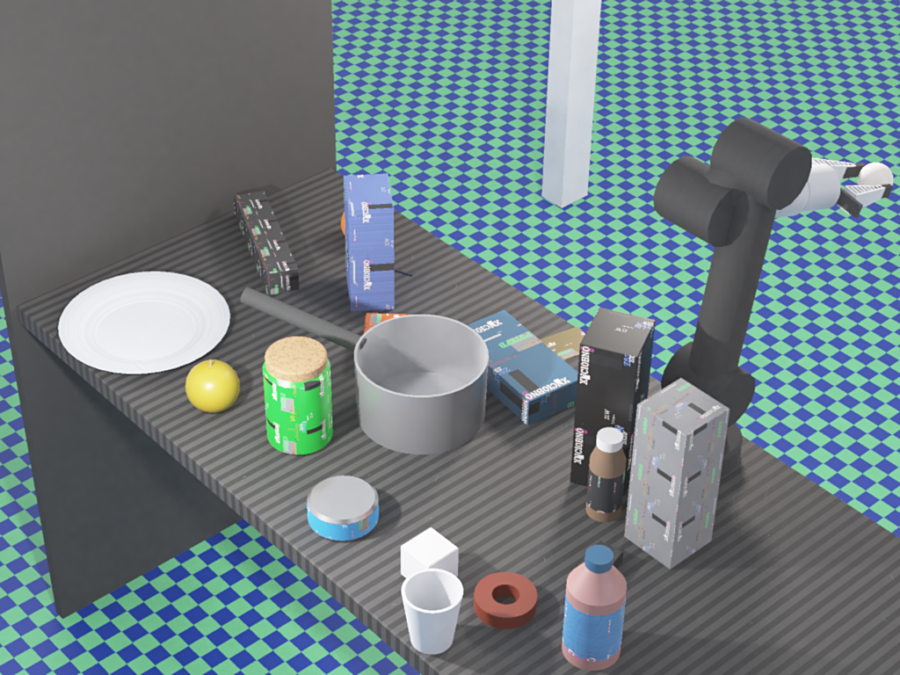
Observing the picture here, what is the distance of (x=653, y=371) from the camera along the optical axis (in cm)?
337.8

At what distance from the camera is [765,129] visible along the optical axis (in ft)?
6.602

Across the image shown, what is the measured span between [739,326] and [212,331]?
0.732 m

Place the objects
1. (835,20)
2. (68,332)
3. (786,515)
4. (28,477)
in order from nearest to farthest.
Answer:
(786,515) → (68,332) → (28,477) → (835,20)

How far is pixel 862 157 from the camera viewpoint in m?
3.999

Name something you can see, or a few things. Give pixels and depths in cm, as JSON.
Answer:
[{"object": "bottle", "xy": [594, 611], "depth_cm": 190.7}, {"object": "block", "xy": [429, 554], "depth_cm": 203.8}]

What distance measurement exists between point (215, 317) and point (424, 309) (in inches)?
11.39

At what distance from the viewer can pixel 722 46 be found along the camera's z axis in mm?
4408

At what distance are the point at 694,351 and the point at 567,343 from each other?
31.3 cm

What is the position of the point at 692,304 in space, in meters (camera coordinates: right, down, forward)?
(0.481, -0.066, 3.549)

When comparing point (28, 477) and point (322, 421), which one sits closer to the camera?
point (322, 421)

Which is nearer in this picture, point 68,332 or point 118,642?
point 68,332

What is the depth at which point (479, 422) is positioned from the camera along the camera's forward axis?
2.275 meters

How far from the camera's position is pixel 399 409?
7.228 ft

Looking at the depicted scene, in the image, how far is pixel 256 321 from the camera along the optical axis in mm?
2462

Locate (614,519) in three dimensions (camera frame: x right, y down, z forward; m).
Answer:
(0.199, 0.220, 2.154)

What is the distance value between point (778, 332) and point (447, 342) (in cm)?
131.4

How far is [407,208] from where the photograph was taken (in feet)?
12.503
